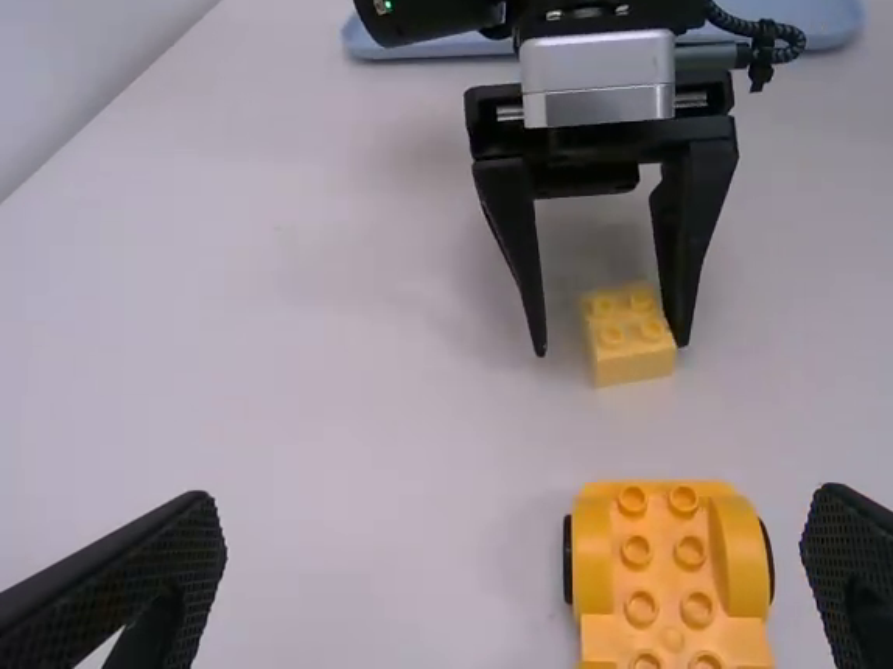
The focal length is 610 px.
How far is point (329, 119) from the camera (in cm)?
41.7
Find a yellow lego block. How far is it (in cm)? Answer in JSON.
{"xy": [630, 341], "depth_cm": 24.0}
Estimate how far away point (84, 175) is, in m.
0.40
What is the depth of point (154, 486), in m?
0.24
